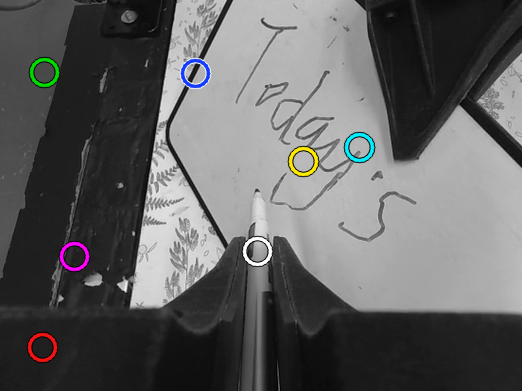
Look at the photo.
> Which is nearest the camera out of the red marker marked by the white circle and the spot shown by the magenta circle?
the red marker marked by the white circle
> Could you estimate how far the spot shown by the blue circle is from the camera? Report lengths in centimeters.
about 32.5cm
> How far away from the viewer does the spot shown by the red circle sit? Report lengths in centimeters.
about 3.2cm
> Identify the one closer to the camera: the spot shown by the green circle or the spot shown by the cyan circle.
the spot shown by the cyan circle
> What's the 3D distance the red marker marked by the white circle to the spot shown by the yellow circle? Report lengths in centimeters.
about 12.1cm
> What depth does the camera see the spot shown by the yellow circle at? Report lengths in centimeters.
about 25.0cm
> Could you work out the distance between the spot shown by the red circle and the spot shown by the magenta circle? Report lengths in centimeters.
about 33.9cm
